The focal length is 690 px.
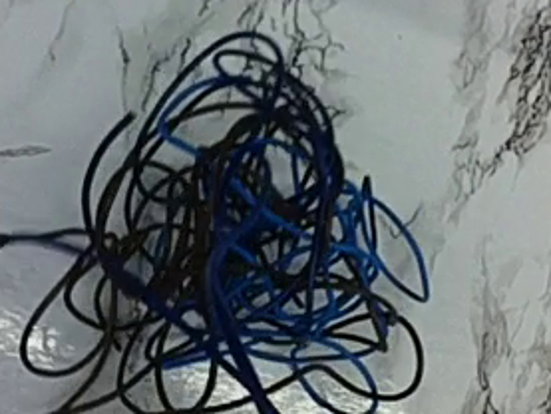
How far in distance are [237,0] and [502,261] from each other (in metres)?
0.14

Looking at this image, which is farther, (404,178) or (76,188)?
(404,178)

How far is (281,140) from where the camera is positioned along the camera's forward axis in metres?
0.23

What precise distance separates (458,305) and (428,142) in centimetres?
6.0

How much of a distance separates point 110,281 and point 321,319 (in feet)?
0.22

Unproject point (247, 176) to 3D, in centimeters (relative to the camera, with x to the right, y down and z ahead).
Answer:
(-0.9, -1.0, 21.6)

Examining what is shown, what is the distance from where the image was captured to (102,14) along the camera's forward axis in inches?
8.70

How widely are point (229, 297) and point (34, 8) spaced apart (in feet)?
0.38

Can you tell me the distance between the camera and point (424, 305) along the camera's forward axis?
0.778 ft

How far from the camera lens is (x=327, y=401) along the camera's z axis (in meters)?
0.22

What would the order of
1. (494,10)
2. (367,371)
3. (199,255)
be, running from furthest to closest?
(494,10) > (367,371) > (199,255)

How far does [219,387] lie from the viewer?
0.22m

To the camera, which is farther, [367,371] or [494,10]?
[494,10]

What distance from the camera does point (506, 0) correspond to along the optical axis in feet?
0.87

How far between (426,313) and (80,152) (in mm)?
130

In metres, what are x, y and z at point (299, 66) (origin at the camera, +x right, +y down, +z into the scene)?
(0.008, -0.049, 0.237)

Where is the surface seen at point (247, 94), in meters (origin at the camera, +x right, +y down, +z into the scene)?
(-0.009, -0.038, 0.229)

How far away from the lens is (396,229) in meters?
0.24

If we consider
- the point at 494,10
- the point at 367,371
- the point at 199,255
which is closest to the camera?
the point at 199,255

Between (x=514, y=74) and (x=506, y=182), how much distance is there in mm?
45

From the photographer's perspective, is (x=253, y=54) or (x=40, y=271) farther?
(x=253, y=54)

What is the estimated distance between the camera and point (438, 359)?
236 millimetres

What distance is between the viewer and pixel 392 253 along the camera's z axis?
0.777 ft
